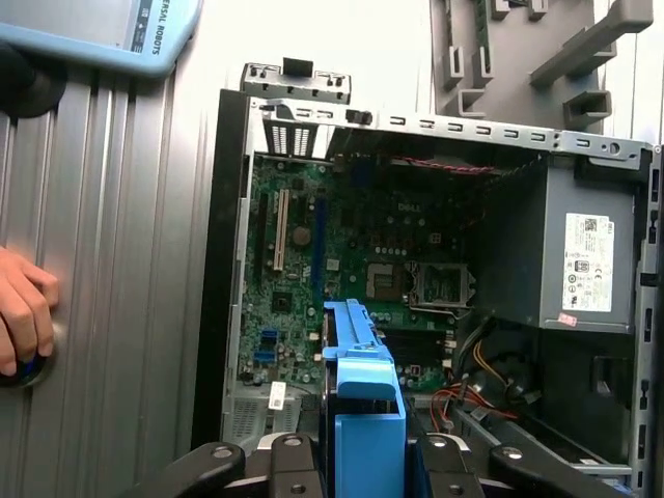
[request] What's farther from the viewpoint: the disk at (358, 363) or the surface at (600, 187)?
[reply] the surface at (600, 187)
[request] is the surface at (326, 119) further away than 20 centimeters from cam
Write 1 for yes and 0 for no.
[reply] 1
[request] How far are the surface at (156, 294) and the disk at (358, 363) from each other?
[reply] 37.2 centimeters
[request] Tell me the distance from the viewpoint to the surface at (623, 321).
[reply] 33.0 centimeters
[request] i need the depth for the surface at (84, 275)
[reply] 43.9 centimeters
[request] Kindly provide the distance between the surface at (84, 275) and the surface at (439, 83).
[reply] 45.2 centimeters
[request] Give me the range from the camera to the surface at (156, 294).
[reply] 44.6 centimeters
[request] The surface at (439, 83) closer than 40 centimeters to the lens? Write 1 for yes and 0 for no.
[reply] 0
